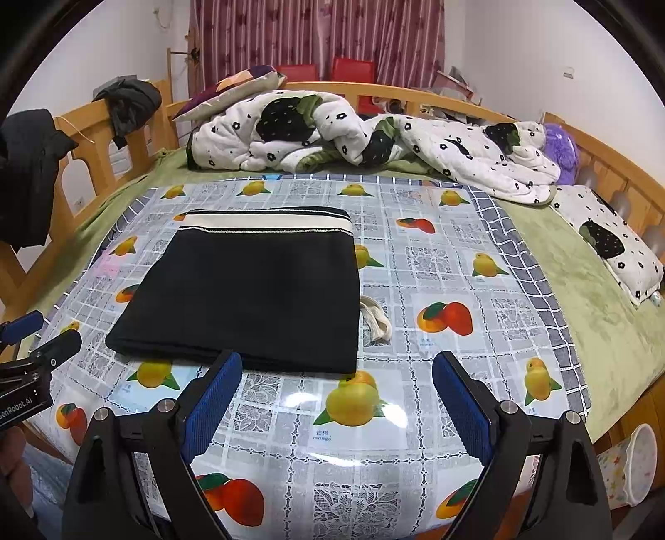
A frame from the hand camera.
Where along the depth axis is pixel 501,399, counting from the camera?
234 mm
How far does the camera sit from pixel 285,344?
259 mm
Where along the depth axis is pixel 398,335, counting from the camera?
310 mm
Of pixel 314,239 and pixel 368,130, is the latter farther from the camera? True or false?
True
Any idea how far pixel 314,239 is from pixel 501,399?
321 mm
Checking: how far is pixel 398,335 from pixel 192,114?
870 mm
